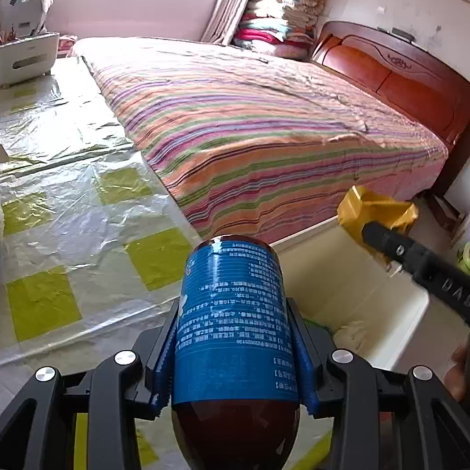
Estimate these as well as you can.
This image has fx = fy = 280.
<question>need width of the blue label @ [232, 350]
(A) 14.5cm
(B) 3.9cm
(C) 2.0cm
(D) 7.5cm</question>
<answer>(B) 3.9cm</answer>
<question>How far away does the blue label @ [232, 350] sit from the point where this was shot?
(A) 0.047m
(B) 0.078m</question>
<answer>(B) 0.078m</answer>
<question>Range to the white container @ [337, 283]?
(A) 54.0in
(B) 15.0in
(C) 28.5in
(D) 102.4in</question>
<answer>(B) 15.0in</answer>
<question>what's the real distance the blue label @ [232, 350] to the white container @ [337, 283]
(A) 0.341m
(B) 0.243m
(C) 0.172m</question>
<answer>(A) 0.341m</answer>
